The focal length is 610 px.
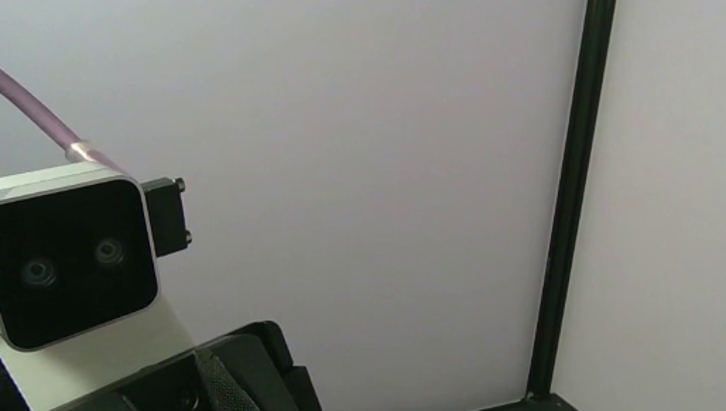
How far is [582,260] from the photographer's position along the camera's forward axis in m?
0.90

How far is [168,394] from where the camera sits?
0.16 meters

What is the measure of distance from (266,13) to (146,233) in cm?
56.9

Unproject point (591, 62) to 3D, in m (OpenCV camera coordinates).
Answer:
(0.327, -0.204, 0.863)

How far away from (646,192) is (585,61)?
0.703 ft

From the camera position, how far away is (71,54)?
645 mm

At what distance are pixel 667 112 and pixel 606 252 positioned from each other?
0.21 meters

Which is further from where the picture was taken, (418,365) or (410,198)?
(418,365)

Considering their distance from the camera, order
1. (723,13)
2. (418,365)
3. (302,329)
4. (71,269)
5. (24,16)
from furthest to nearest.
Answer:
1. (418,365)
2. (302,329)
3. (723,13)
4. (24,16)
5. (71,269)

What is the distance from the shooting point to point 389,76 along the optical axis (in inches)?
30.52

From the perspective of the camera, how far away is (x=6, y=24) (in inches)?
24.43

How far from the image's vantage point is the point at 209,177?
72.3cm

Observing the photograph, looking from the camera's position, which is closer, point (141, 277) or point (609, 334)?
point (141, 277)

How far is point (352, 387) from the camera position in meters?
0.86

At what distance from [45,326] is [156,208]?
44 millimetres

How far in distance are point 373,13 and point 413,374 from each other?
504 millimetres

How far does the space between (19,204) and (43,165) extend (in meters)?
0.56

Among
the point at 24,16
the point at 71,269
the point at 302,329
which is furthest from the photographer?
the point at 302,329

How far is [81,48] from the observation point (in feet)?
2.12

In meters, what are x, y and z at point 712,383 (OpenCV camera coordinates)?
(0.427, 0.216, 0.691)

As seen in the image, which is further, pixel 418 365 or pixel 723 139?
pixel 418 365

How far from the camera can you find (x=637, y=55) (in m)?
0.80

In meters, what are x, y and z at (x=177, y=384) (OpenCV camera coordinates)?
(-0.050, 0.048, 0.166)
